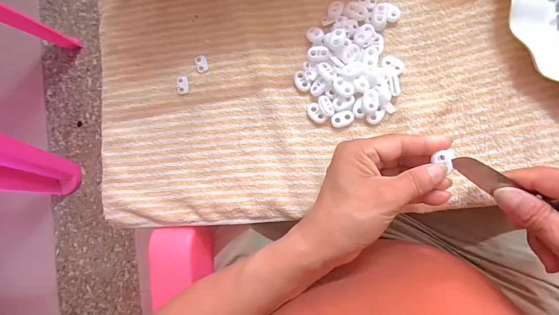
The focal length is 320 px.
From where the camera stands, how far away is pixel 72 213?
35.95 inches

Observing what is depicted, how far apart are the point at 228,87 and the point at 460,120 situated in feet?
0.777

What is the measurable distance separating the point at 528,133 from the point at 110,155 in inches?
16.81

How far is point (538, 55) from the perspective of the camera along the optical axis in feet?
0.916

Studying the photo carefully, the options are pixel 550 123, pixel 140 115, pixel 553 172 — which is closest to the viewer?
pixel 553 172

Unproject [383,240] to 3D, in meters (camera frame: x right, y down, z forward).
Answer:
(0.106, 0.084, 0.323)

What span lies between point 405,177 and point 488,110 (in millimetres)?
130

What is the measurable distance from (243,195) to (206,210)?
4.3cm

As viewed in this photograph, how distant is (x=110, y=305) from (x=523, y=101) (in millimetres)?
995

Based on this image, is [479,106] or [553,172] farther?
[479,106]

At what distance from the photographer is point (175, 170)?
34.5 centimetres

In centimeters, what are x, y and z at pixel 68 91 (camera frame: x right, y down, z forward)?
(-65.9, -20.6, 98.6)

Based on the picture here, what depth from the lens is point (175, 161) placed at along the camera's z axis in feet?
1.132

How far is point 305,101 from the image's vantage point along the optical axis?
330 millimetres

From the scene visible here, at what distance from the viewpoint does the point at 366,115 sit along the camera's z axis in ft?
1.024

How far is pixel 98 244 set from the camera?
0.887m

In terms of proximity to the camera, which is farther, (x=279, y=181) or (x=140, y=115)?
(x=140, y=115)

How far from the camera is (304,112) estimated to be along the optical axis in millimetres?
328

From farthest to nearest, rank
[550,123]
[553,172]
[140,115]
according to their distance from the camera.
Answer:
1. [140,115]
2. [550,123]
3. [553,172]

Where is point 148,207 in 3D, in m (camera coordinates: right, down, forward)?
(-0.142, 0.054, 0.343)

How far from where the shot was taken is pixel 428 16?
12.47 inches

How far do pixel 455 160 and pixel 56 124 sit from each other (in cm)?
109.1

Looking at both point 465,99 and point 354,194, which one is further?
point 465,99
